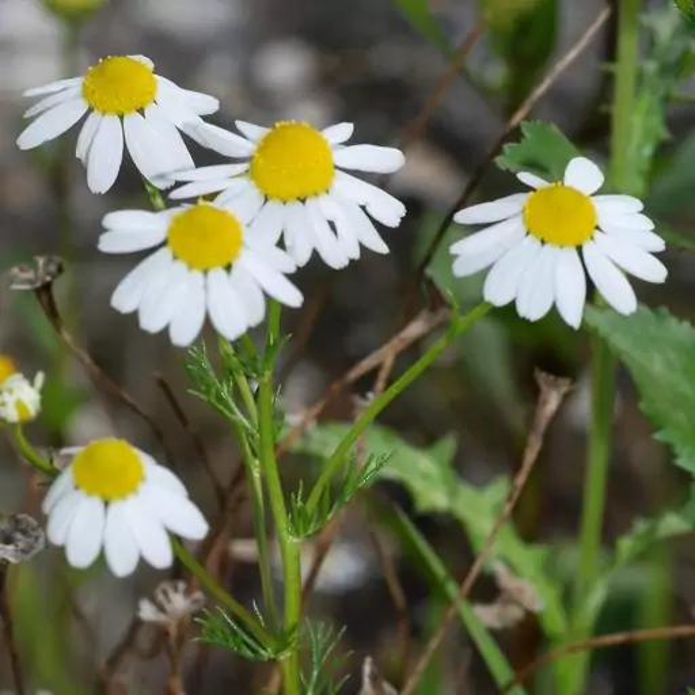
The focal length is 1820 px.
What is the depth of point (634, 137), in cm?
22.8
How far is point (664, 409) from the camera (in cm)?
20.0
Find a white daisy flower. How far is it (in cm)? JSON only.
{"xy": [302, 186], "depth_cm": 16.4}
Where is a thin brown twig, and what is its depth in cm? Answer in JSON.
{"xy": [94, 367], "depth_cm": 20.3}
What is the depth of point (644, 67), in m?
0.23
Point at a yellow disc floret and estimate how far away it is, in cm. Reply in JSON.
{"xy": [292, 163], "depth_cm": 16.5}
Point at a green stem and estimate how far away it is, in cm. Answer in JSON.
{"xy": [386, 401], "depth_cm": 16.8}
